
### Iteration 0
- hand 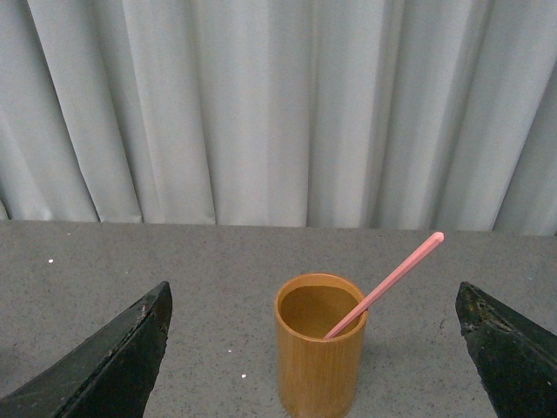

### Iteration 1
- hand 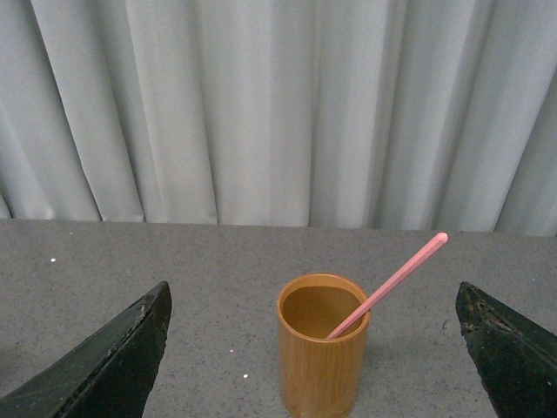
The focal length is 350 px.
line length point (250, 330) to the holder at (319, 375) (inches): 6.3
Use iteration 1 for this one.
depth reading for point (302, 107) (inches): 21.2
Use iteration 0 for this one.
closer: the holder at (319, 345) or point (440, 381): holder at (319, 345)
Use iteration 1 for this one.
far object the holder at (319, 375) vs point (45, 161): point (45, 161)
